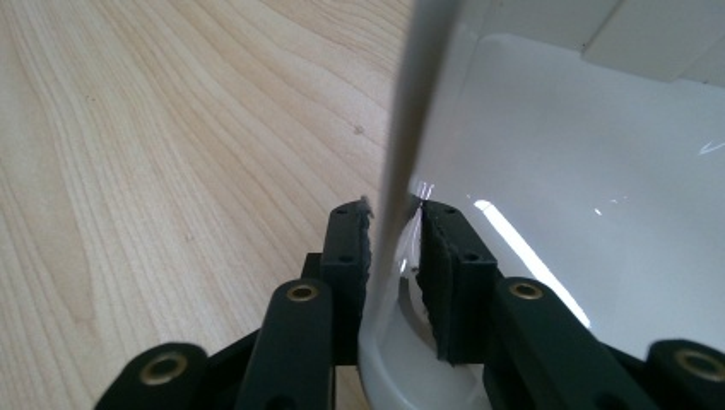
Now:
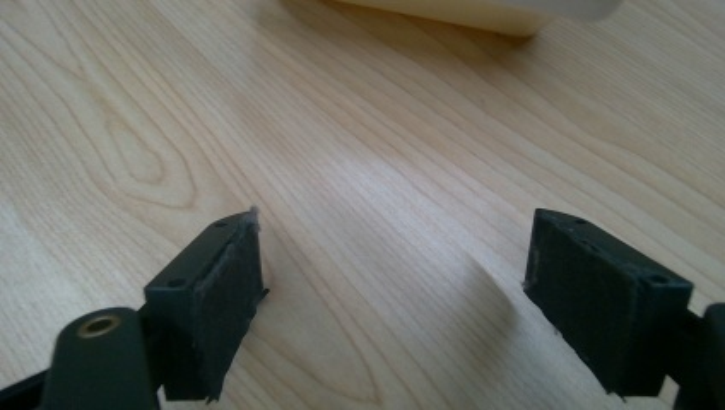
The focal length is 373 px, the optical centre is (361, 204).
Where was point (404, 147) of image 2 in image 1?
out of view
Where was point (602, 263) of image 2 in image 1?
on the gripper
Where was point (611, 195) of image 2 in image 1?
out of view
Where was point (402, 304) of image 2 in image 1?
out of view
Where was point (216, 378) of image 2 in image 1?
on the gripper
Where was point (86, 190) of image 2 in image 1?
out of view
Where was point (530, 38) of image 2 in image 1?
out of view
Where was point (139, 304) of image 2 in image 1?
on the gripper
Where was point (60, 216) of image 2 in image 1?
out of view
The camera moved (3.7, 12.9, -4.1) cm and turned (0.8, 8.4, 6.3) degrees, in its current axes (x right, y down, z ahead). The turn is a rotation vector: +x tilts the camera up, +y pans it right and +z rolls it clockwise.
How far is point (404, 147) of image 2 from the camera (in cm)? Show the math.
Same point in image 1: out of view, so can't triangulate
Estimated depth ≈ 12.9 cm
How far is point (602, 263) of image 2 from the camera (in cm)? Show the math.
Same point in image 1: it moves with the camera, so can't triangulate
Estimated depth ≈ 6.7 cm
